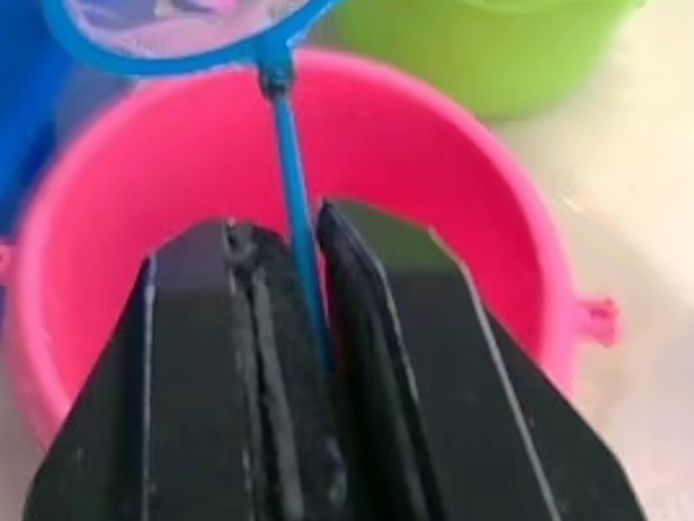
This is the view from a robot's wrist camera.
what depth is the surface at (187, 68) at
17.1 cm
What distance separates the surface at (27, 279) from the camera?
19.4 cm
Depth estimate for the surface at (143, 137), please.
21.0 cm
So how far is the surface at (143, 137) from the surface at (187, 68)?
4.3 cm
